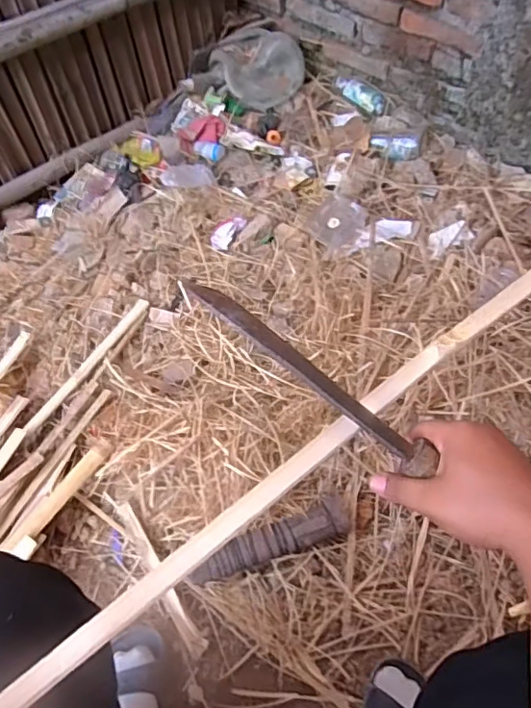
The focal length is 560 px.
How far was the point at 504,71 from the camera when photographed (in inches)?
45.17

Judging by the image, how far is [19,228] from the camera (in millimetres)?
1250

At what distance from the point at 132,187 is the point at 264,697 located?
3.474 feet

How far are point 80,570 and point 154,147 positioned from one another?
977mm

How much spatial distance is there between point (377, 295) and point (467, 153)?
494mm

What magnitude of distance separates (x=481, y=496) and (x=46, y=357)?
866mm

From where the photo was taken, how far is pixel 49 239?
48.82 inches

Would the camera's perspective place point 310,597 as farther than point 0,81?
No

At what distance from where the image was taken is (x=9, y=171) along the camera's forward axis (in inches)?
50.12

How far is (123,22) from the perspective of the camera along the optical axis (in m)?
1.32

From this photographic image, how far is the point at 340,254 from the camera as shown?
110.8 centimetres

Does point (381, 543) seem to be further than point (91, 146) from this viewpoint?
No

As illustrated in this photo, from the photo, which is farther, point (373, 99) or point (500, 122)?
point (373, 99)

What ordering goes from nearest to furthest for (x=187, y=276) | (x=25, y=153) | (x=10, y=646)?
(x=10, y=646), (x=187, y=276), (x=25, y=153)

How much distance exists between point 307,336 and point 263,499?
55.1 centimetres

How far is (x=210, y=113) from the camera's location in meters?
1.44

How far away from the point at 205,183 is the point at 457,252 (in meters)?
0.58

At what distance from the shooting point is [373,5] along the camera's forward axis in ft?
4.19

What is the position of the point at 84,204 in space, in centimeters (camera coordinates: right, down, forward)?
(-42.5, -35.1, 130.6)

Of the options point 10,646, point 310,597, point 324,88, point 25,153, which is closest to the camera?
point 10,646

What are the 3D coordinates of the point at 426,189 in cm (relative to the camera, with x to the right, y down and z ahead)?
(35.0, -35.6, 121.1)

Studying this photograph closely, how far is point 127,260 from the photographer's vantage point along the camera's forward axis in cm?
113.7

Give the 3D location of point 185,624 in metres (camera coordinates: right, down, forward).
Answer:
(-0.109, 0.368, 0.757)
